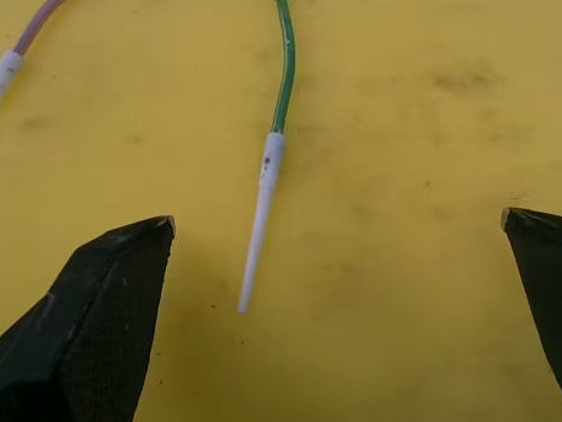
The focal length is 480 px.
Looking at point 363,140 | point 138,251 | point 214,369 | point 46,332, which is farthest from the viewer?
point 363,140

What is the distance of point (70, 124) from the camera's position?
134 mm

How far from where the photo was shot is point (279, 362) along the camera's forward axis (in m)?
0.11

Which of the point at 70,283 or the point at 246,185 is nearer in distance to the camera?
the point at 70,283

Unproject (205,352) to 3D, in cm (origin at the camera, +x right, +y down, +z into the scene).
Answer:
(-1.6, 3.1, 10.9)

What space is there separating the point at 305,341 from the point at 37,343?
62mm

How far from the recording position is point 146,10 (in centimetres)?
15.0

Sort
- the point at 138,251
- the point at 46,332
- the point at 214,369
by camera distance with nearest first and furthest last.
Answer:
the point at 46,332 → the point at 138,251 → the point at 214,369

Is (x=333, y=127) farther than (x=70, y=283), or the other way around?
(x=333, y=127)

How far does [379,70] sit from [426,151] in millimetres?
29

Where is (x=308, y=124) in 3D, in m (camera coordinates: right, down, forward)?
(0.008, -0.024, 0.132)

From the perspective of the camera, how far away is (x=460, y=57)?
14.1 cm

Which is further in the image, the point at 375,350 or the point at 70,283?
the point at 375,350

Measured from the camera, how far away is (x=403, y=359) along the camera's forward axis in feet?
0.36

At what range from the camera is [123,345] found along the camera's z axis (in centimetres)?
7.8

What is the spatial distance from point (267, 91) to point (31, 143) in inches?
2.60

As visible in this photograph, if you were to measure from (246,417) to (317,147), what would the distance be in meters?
0.07

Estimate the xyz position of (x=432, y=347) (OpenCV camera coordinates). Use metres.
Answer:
(0.035, 0.031, 0.111)

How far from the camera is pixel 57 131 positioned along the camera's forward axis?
0.439 ft

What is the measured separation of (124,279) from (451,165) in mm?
89

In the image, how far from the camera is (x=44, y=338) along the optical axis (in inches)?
2.52

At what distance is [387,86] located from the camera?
136 mm

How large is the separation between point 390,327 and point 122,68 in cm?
10.4
